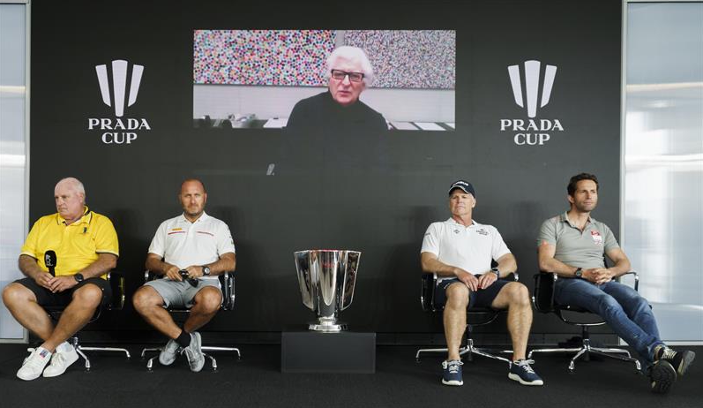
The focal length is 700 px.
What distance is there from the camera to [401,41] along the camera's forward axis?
5.24 m

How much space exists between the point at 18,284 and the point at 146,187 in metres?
1.30

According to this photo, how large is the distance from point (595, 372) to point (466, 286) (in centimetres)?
96

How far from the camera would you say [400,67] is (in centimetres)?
525

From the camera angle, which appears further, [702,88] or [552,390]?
[702,88]

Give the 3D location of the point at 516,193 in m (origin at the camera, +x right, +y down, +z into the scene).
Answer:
(1.24, -0.08, 5.22)

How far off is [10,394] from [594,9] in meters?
4.66

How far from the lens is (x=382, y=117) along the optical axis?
5.23 metres

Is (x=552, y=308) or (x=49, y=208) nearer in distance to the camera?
(x=552, y=308)

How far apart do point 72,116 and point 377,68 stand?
2329mm

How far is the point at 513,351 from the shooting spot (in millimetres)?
3962

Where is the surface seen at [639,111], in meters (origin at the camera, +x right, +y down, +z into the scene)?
(2.18, -0.70, 5.27)

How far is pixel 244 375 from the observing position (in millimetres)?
4004

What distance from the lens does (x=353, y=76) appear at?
5.25 metres

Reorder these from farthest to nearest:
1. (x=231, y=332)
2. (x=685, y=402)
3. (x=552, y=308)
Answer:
(x=231, y=332) → (x=552, y=308) → (x=685, y=402)

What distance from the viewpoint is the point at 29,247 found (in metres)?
4.42

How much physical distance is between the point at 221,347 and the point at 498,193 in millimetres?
2297

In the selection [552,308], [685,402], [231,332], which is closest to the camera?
[685,402]

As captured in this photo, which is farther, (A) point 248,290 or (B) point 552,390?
(A) point 248,290

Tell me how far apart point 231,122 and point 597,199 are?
2784mm

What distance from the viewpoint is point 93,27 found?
17.4ft

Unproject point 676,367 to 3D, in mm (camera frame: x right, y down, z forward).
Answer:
(1669, 839, 3573)

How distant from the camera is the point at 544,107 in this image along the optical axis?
5.27m
